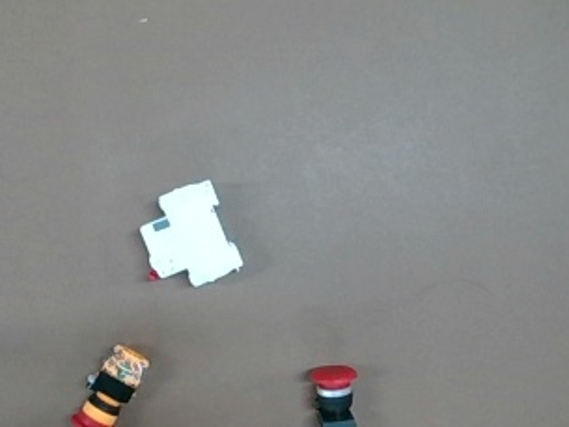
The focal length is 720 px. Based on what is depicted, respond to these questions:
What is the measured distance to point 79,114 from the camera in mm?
600

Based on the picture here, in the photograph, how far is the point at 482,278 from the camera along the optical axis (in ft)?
2.039

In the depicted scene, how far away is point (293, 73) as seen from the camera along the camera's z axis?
0.614m

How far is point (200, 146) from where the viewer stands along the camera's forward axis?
1.991ft

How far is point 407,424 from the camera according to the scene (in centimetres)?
61.4

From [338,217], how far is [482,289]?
0.138 meters

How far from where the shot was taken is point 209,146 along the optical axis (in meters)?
0.607

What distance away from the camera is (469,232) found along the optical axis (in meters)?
0.621

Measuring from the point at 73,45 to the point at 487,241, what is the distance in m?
0.381

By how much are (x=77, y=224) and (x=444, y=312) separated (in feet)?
1.047

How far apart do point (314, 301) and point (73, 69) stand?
0.276m

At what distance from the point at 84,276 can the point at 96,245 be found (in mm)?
28

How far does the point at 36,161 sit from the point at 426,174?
32.5cm

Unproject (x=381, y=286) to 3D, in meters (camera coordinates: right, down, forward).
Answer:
(0.082, 0.062, 0.615)

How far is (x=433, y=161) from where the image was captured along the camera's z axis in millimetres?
621

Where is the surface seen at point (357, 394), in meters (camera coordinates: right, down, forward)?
(0.062, 0.155, 0.611)

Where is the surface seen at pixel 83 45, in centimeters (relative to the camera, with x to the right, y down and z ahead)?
(-16.6, -13.7, 60.2)

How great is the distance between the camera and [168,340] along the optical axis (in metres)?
0.601
